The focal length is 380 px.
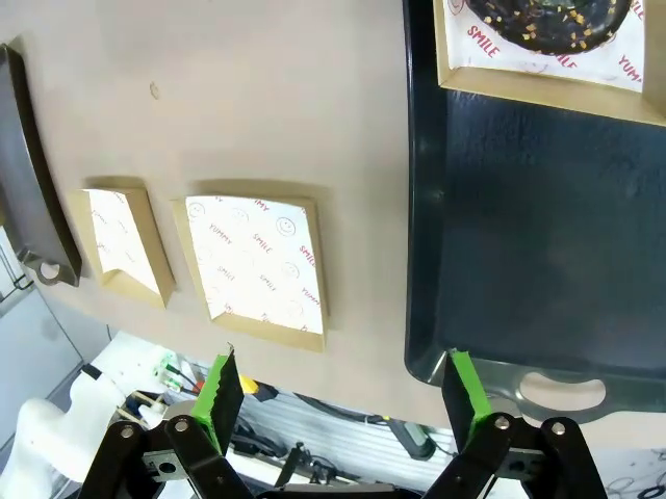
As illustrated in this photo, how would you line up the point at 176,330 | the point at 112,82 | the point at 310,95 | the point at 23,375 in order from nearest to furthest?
the point at 310,95 < the point at 112,82 < the point at 176,330 < the point at 23,375

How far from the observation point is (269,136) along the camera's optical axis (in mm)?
261

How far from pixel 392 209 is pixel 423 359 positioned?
0.128 metres

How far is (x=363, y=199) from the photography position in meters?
0.260

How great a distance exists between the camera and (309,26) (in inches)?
8.10

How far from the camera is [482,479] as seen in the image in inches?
2.75

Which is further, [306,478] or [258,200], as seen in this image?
[306,478]

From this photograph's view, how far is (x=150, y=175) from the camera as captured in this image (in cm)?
32.9

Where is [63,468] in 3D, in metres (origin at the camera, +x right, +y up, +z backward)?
(-0.537, -0.412, -0.514)

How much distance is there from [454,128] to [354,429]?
643 millimetres

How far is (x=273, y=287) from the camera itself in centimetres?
34.4

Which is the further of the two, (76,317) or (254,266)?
(76,317)

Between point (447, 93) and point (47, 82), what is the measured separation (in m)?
0.443

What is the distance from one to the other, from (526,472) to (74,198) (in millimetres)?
480

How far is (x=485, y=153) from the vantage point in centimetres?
21.2

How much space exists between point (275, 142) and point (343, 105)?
2.42 inches

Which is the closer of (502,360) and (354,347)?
(502,360)

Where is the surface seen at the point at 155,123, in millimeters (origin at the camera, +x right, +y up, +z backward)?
(-162, 120, -293)

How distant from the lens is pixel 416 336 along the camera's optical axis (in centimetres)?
28.4

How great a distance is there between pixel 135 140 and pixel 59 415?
631 mm

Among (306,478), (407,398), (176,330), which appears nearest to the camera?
(407,398)

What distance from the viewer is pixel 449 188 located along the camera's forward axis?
233 millimetres

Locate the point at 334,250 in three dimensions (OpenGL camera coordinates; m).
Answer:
(-0.003, 0.006, -0.296)
